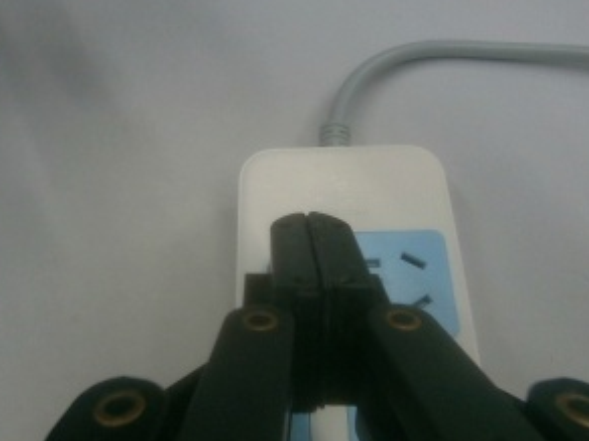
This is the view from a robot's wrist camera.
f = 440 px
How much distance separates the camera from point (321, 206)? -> 0.144 meters, roughly.
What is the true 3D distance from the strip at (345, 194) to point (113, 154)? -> Roughly 0.104 meters in a straight line.
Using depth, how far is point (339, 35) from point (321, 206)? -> About 0.108 meters apart.
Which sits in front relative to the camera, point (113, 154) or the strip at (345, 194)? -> The strip at (345, 194) is nearer.
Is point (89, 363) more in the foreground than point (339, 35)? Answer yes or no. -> Yes
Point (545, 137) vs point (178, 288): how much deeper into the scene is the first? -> 0.029 meters, approximately.
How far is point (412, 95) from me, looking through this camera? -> The depth is 0.198 meters.
